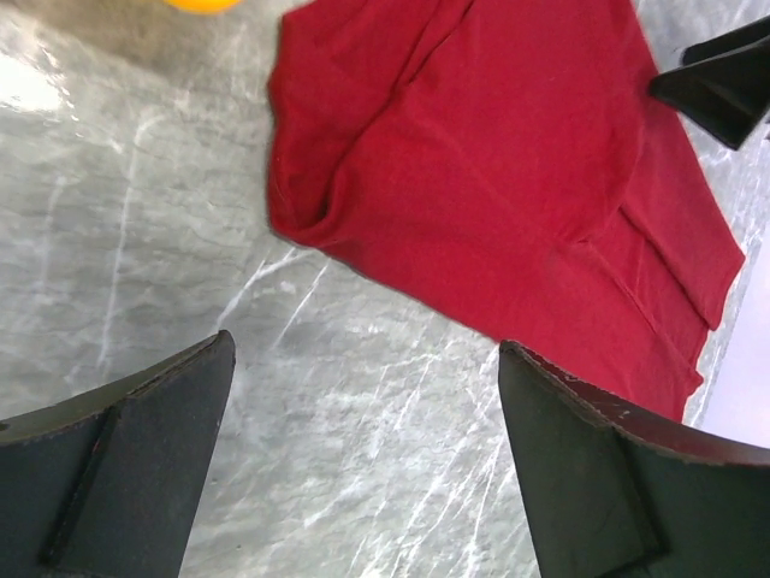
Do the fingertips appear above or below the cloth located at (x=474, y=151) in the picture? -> The fingertips appear below the cloth located at (x=474, y=151) in the picture.
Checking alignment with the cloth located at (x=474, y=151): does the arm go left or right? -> For the cloth located at (x=474, y=151), it's right.
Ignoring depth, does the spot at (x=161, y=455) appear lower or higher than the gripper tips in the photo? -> In the photo, the spot at (x=161, y=455) appears lower than the gripper tips.
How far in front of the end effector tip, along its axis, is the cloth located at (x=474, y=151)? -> The cloth located at (x=474, y=151) is 5.9 inches ahead.
